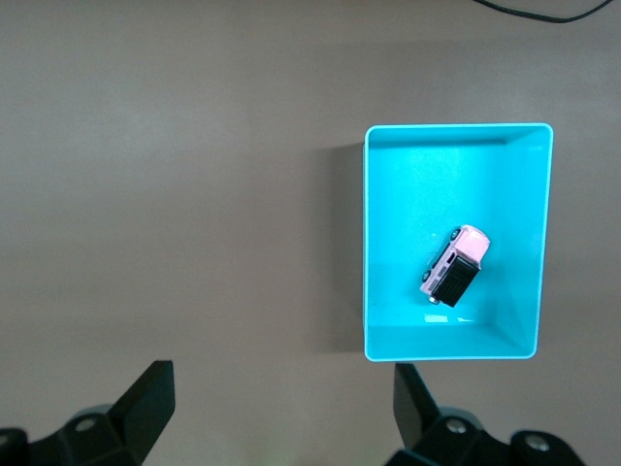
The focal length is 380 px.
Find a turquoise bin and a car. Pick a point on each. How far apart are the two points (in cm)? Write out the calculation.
Turquoise bin: pixel (437, 179), depth: about 55.6 cm
Car: pixel (451, 274), depth: about 51.5 cm
Gap in the image plane: about 13.7 cm
Depth gap = 55.6 - 51.5 = 4.1 cm
Straight-line distance = sqrt(gap in the image plane^2 + depth gap^2) = sqrt(13.7^2 + 4.1^2) = 14.3 cm
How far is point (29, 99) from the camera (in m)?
0.546
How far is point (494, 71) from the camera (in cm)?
53.1
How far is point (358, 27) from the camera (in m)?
0.525
